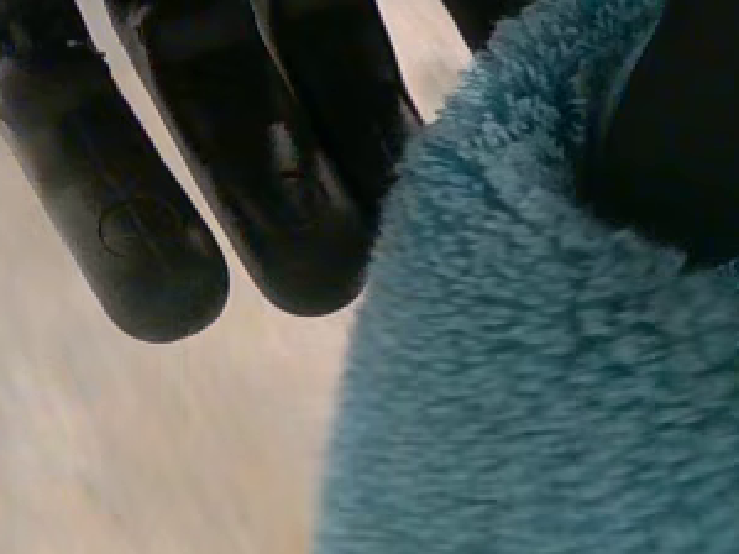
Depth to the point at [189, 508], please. about 0.667 metres
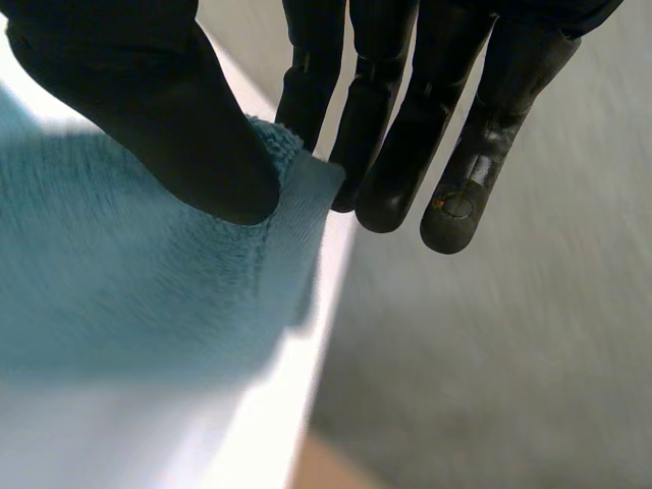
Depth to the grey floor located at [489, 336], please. about 0.751 metres
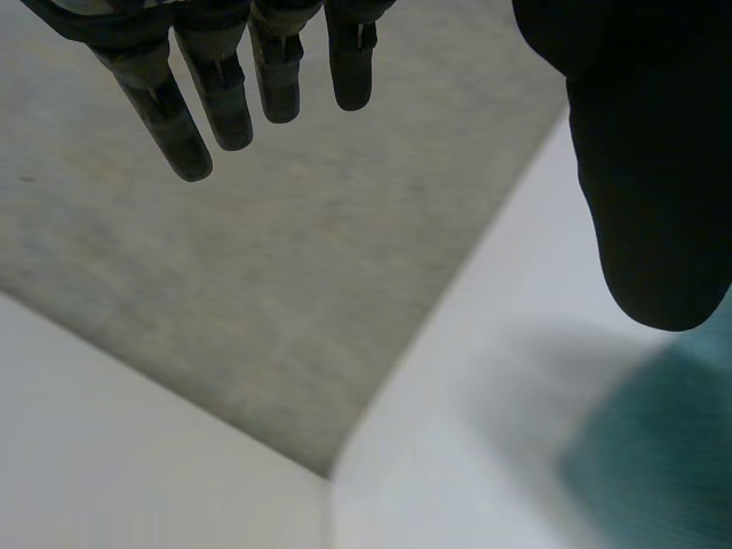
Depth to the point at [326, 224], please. about 0.527 metres
